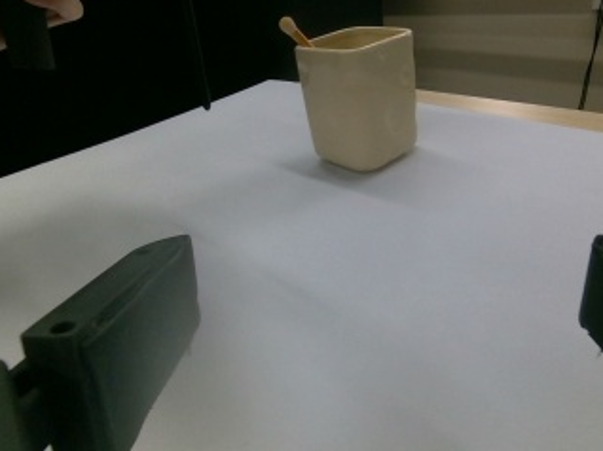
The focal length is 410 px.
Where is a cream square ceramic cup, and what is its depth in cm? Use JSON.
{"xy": [357, 67], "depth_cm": 31.8}
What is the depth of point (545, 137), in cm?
39.1
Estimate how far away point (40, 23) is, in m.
0.254
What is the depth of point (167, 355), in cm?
7.8
